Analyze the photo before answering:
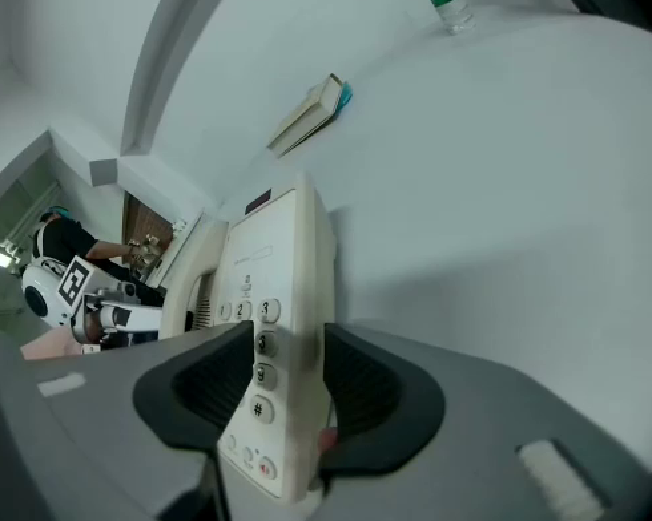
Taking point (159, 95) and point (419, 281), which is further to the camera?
point (159, 95)

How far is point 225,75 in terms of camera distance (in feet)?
1.87

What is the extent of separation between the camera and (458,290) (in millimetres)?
103

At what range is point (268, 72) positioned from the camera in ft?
1.87

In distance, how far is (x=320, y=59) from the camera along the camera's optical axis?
0.52m

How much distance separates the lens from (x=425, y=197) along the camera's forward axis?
0.15 meters

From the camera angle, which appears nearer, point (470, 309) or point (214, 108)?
point (470, 309)

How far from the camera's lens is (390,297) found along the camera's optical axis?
0.13 metres

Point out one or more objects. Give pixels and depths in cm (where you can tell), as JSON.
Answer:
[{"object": "telephone", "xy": [278, 253]}, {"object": "book", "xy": [310, 112], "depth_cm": 35.9}]

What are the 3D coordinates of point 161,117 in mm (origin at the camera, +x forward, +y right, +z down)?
(738, -934, -811)

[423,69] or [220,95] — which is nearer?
[423,69]

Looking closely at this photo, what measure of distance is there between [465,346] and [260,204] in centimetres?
16.5

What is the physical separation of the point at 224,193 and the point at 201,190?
22.1 cm

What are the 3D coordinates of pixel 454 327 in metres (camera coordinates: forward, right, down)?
(0.096, 0.065, 0.035)

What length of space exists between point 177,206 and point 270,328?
1.55 metres

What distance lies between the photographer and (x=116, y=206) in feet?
4.86

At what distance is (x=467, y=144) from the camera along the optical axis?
0.14 m

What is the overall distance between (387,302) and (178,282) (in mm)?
152
